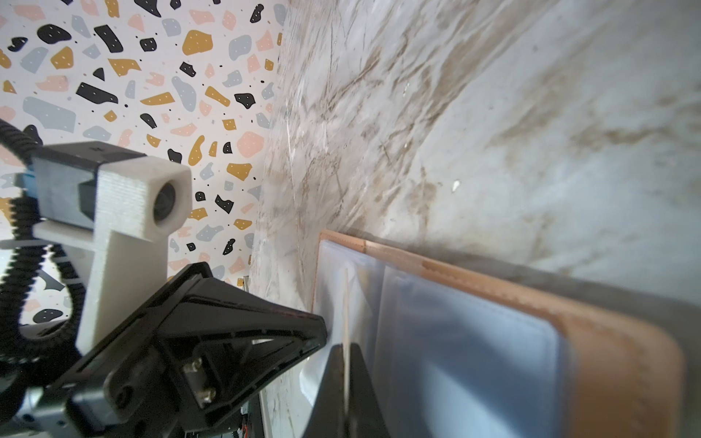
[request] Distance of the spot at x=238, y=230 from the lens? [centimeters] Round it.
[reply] 61 centimeters
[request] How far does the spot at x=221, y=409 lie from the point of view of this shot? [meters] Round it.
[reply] 0.14 meters
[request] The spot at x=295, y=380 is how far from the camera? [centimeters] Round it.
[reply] 21 centimeters
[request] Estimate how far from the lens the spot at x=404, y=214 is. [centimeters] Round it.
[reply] 11 centimeters
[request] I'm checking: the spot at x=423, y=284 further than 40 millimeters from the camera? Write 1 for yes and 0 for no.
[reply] 1
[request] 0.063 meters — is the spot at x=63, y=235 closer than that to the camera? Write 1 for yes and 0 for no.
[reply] 0
